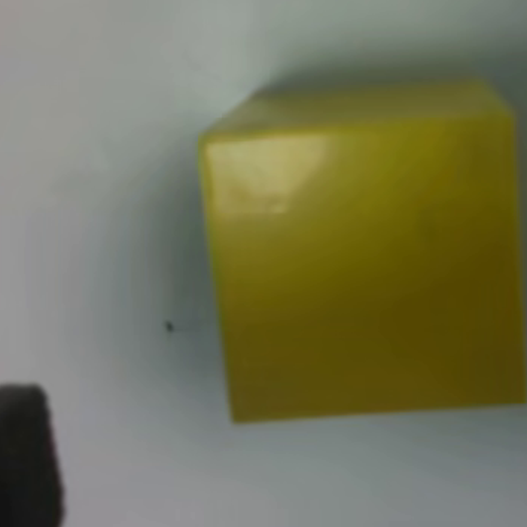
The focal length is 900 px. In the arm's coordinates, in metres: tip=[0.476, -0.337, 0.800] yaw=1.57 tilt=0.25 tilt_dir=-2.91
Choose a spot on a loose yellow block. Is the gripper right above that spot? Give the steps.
Loose yellow block: pixel (365, 253)
Going straight down, the gripper lands at: (386, 413)
Gap right in the picture ≈ -0.003 m
Gap up in the picture ≈ 0.022 m
Picture right, in the arm's axes = (cos(yaw), sin(yaw)) = (cos(1.57), sin(1.57)) = (0.001, 1.000)
Picture up, in the arm's axes = (-sin(yaw), cos(yaw)) = (-1.000, 0.001)
Move = gap right × picture right + gap up × picture up = -0.003 × (0.001, 1.000) + 0.022 × (-1.000, 0.001) = (-0.022, -0.003) m
Target = tip + move = (0.476, -0.337) + (-0.022, -0.003) = (0.454, -0.340) m
Length of the move = √((-0.022)² + (-0.003)²) = 0.022 m
Lined up (within 0.02 m)? 0.022 ≥ 0.02, so no
